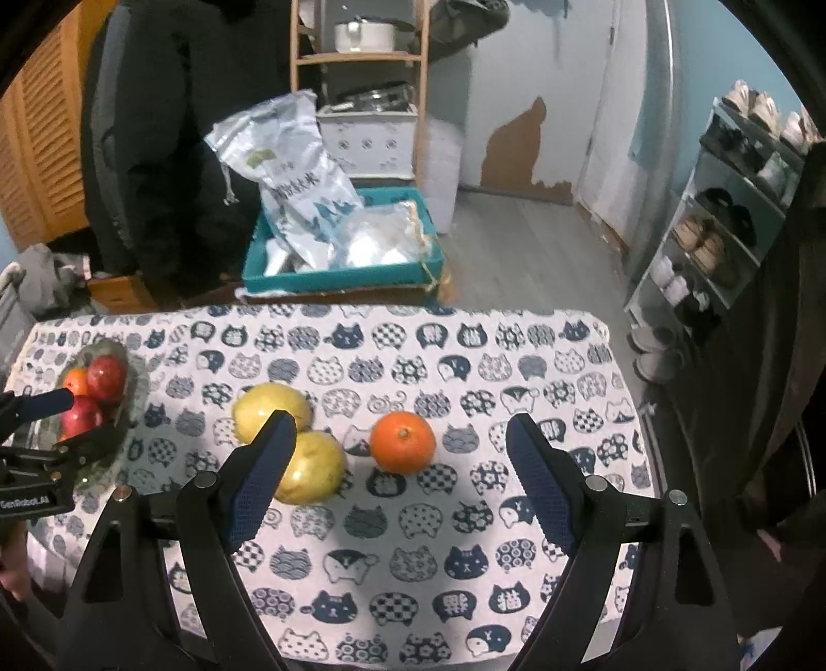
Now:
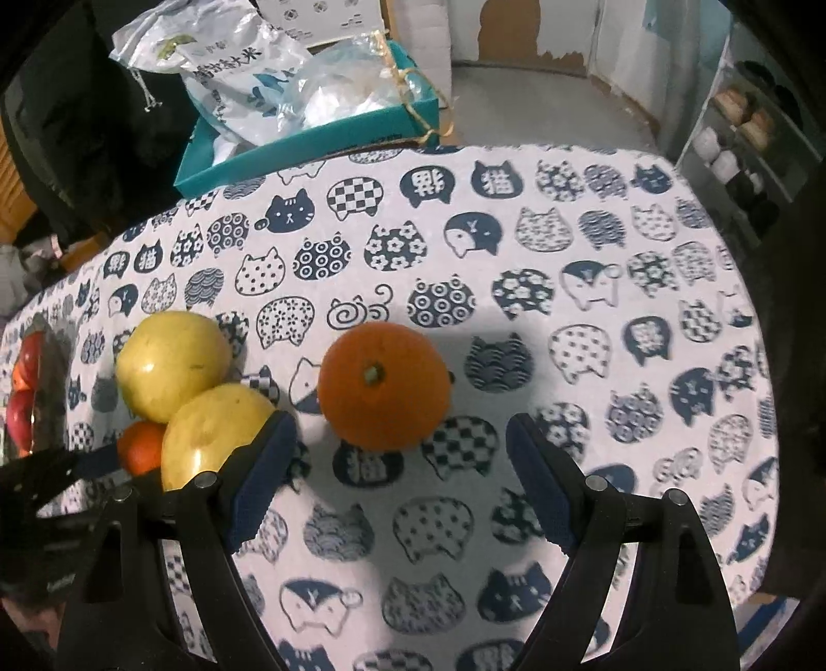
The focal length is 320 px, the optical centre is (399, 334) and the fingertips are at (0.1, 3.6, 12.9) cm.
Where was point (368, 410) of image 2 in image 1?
[401, 452]
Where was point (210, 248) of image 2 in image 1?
[289, 346]
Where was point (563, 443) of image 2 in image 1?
[493, 482]
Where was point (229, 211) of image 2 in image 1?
[306, 324]
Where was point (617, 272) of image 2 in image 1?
[536, 393]
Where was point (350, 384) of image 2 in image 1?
[390, 438]
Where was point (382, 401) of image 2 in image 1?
[408, 449]
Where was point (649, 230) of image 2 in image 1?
[564, 367]
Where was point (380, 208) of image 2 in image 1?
[403, 345]
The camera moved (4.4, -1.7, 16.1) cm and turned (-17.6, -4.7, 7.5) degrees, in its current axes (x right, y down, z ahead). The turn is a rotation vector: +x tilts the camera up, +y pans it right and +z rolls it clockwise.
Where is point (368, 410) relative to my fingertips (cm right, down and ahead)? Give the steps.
Match in image 1: (401, 452)
Lens distortion: too large to triangulate
Depth by eye ≈ 12.9 cm
Right of the camera = (x − centre x) × depth ÷ focal length = (368 − 399) × 12.9 ÷ 320 = -1.2 cm
Down from the camera = (y − centre y) × depth ÷ focal length = (410 − 334) × 12.9 ÷ 320 = 3.1 cm
From the fingertips = (right, down, depth) − fingertips = (-1.2, 3.1, 12.9) − (0.1, 3.6, 12.9) = (-1.3, -0.5, 0.0) cm
If I closed now, would that point be between the fingertips? yes
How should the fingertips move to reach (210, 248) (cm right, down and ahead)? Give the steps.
Match in image 1: (289, 346)
Lens distortion: too large to triangulate
Depth by eye ≈ 21.9 cm
Right of the camera ≈ -15.3 cm
Down from the camera ≈ -6.9 cm
From the fingertips = (right, down, depth) − fingertips = (-15.3, -6.9, 21.9) − (0.1, 3.6, 12.9) = (-15.4, -10.5, 9.0) cm
If I closed now, would that point be between the fingertips? no
